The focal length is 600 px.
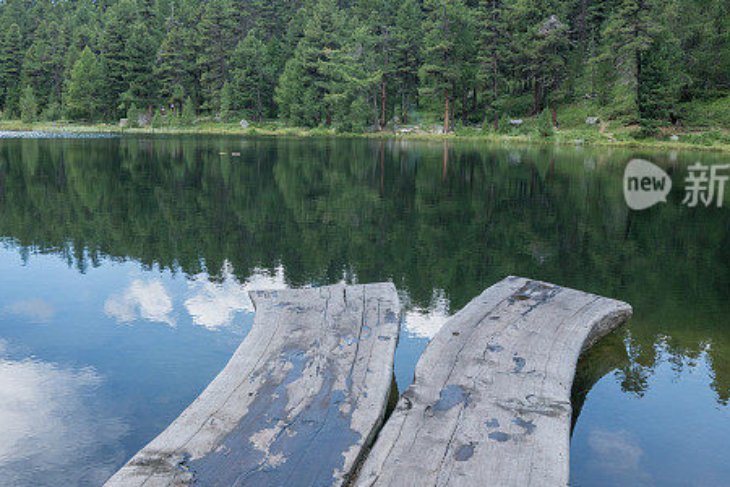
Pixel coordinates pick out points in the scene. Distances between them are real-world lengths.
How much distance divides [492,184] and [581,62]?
49711 mm

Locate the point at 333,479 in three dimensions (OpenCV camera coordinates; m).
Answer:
(-0.21, 1.48, 3.95)

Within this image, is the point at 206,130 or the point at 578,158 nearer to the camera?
the point at 578,158

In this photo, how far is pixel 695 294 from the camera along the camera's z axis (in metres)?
10.2

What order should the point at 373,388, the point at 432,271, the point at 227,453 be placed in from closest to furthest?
the point at 227,453, the point at 373,388, the point at 432,271

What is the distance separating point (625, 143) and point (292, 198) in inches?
1490

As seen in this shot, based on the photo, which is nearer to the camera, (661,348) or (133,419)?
(133,419)

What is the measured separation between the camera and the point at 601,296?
8.97 meters

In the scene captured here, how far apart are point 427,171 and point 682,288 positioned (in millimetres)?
19402

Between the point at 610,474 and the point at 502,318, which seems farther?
the point at 502,318

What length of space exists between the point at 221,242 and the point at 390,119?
5791 centimetres

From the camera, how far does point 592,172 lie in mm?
29232

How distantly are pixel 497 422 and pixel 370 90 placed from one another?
64.7 metres

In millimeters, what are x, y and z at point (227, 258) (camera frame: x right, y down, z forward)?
(-2725, 272, 11712)

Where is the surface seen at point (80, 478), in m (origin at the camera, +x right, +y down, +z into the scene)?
(-2.28, 1.85, 4.85)

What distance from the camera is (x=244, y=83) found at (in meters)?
71.3

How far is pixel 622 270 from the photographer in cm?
1146

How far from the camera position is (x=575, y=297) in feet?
27.1

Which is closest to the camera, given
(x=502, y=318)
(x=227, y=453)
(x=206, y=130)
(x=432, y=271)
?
(x=227, y=453)

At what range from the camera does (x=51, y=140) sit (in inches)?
1977

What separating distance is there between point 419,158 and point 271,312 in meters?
31.1

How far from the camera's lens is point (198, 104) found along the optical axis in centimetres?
7733

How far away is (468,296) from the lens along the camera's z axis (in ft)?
31.7
